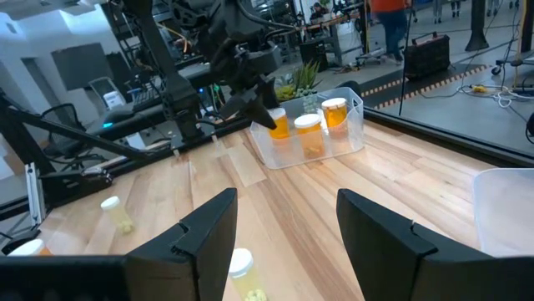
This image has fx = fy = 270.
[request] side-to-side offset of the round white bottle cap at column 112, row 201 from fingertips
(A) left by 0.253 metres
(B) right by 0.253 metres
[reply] (A)
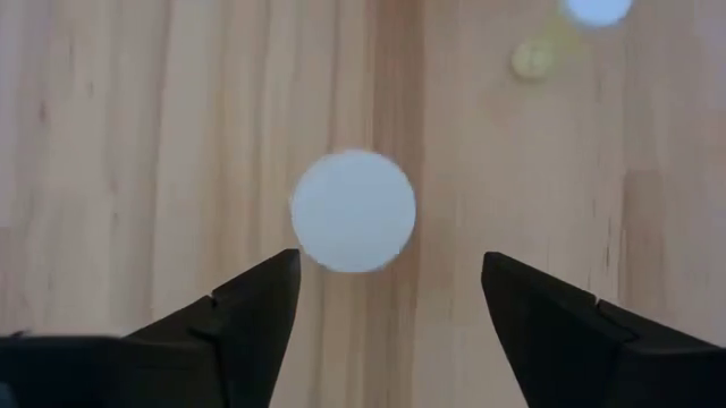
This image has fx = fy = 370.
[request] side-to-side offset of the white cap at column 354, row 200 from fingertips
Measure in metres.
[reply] Left by 0.014 metres.
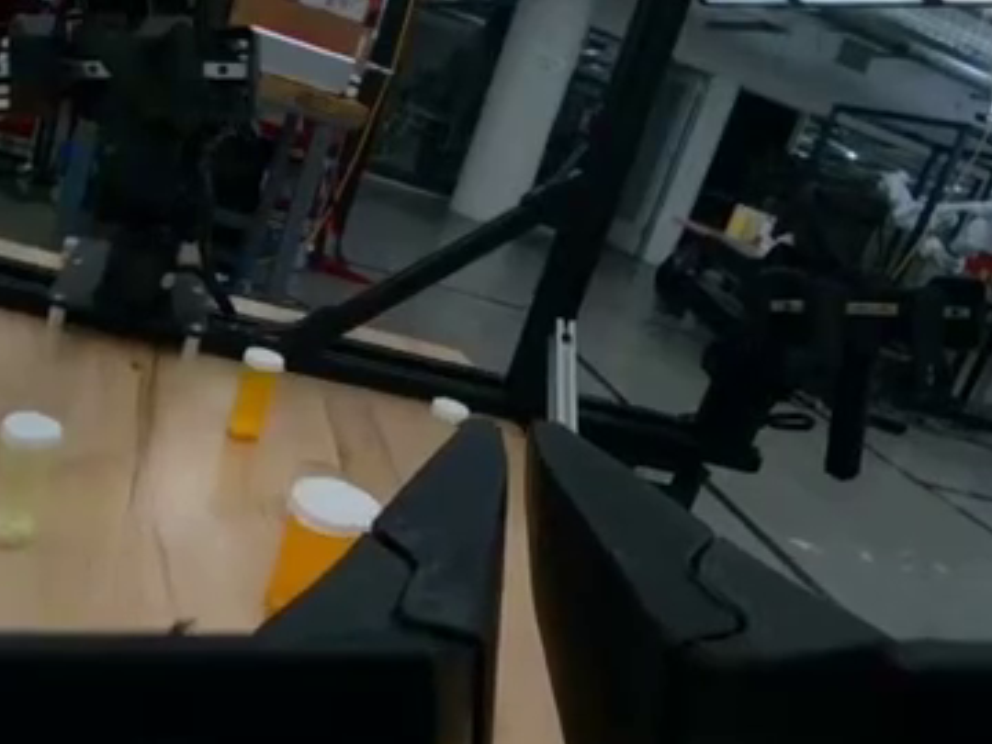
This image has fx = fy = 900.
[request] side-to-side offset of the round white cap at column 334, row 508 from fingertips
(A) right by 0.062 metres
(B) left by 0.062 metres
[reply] (B)
